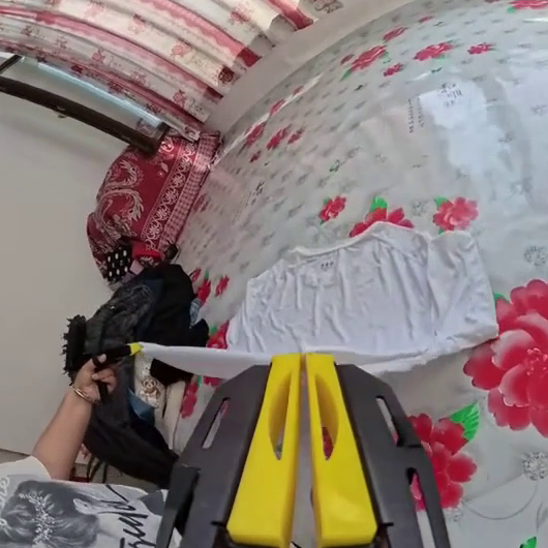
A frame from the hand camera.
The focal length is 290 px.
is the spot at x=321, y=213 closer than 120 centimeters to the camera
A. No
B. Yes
B
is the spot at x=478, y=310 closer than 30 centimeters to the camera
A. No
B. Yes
A
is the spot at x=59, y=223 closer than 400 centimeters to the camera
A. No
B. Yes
B
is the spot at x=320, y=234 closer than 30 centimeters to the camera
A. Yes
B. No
B
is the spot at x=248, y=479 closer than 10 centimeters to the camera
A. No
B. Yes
B
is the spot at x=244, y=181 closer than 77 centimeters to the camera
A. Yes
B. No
B
